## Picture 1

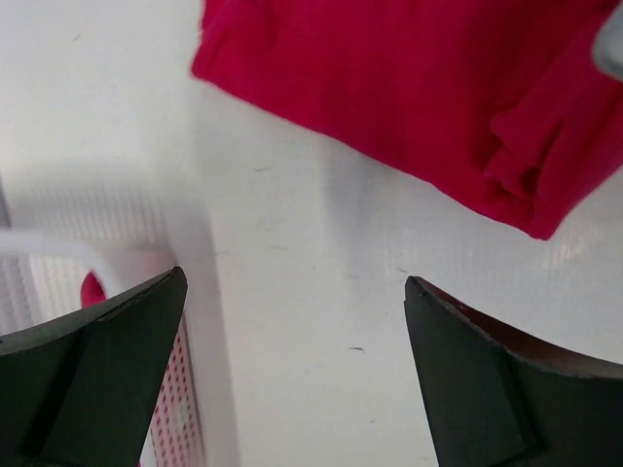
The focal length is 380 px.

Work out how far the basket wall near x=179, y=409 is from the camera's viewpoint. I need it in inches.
13.6

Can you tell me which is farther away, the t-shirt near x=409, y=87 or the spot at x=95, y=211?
spot at x=95, y=211

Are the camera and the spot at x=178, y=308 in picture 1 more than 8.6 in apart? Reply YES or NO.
NO.

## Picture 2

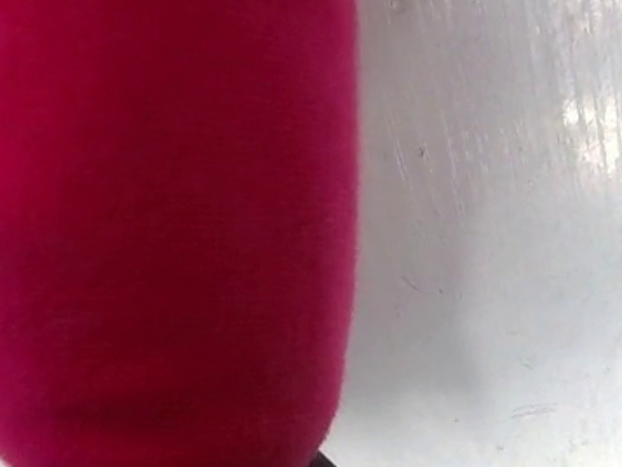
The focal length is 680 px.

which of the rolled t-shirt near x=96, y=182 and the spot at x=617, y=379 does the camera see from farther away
spot at x=617, y=379

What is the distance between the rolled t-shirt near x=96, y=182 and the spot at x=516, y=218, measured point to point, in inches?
3.3

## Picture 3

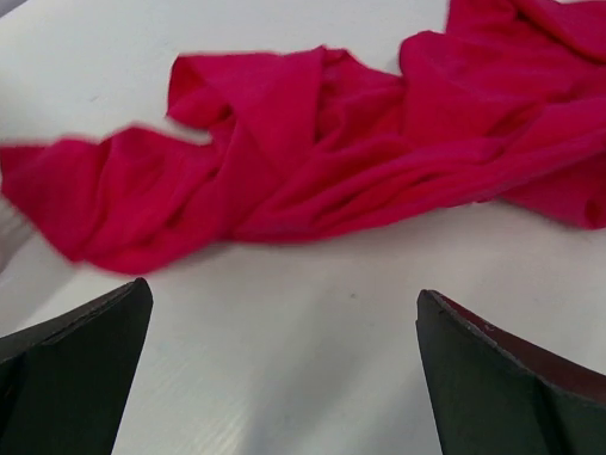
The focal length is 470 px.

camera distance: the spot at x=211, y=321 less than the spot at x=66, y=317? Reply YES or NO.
NO.

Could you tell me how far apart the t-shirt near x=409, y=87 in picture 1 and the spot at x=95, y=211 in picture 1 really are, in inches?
12.3

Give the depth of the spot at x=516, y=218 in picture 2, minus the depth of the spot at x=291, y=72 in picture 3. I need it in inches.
-8.6

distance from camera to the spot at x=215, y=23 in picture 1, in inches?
11.0

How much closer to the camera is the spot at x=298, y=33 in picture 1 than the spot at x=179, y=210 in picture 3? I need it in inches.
2.4

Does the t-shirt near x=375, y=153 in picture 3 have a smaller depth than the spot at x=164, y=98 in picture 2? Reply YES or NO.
NO.

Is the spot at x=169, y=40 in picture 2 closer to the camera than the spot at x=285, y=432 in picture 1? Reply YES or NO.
YES.

